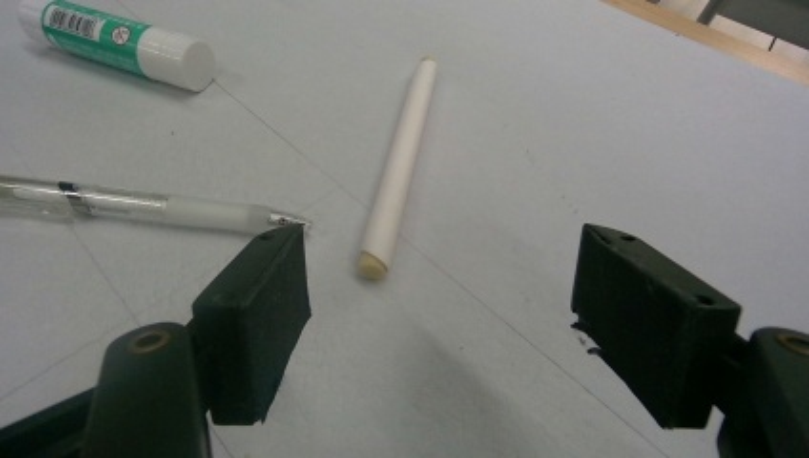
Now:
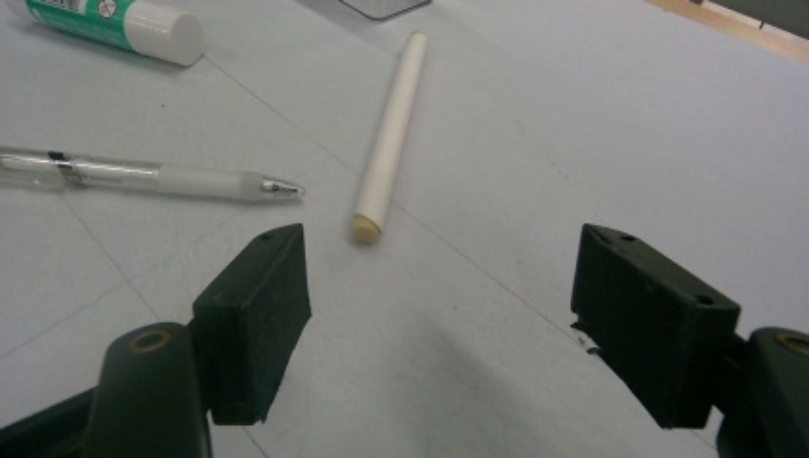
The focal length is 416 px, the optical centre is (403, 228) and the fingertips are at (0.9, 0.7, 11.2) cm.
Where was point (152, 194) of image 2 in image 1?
[159, 225]
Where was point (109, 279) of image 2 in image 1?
[114, 314]
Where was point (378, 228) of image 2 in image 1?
[385, 265]
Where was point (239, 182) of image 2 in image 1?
[246, 214]
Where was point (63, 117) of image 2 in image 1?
[74, 144]
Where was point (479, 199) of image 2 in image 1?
[487, 233]
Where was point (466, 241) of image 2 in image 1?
[473, 277]
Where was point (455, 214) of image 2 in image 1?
[462, 249]
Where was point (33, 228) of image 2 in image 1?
[40, 259]
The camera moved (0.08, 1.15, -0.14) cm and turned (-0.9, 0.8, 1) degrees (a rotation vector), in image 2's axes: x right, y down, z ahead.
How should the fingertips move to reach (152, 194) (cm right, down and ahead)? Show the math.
Same point in image 1: (159, 225)
Lens distortion: small
Without the rotation = (159, 225) rotated by (0.9, -0.8, -1) degrees = (151, 223)
Shift in y = 223 - 194 = 29 px
Pixels from centre = 223 - 228 = -5 px
Depth = (focal length * move down - pixels from centre * move ahead) / shift = (416 * 1.15 - (-5) * (-0.14)) / 29 = (478.4 - 0.7) / 29 = 477.7 / 29 = 16.5 cm
Right of the camera = (x - centre x) * depth / focal length = (152 - 403) * 16.5 / 416 = -10.0 cm
Down from the camera = (y - centre y) * depth / focal length = (194 - 228) * 16.5 / 416 = -1.3 cm
Offset = (right, down, depth) - fingertips = (-10.0, -1.3, 16.5) - (0.9, 0.7, 11.2) = (-10.9, -2.0, 5.3) cm
Between the fingers? no
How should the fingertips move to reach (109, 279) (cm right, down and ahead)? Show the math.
Same point in image 1: (114, 314)
Lens distortion: small
Without the rotation = (114, 314) rotated by (0.9, -0.8, -1) degrees = (108, 313)
Shift in y = 313 - 279 = 34 px
Pixels from centre = 313 - 228 = 85 px
Depth = (focal length * move down - pixels from centre * move ahead) / shift = (416 * 1.15 - 85 * (-0.14)) / 34 = (478.4 - (-11.9)) / 34 = 490.3 / 34 = 14.4 cm
Right of the camera = (x - centre x) * depth / focal length = (109 - 403) * 14.4 / 416 = -10.2 cm
Down from the camera = (y - centre y) * depth / focal length = (279 - 228) * 14.4 / 416 = 1.8 cm
Offset = (right, down, depth) - fingertips = (-10.2, 1.8, 14.4) - (0.9, 0.7, 11.2) = (-11.1, 1.1, 3.2) cm
Between the fingers? no
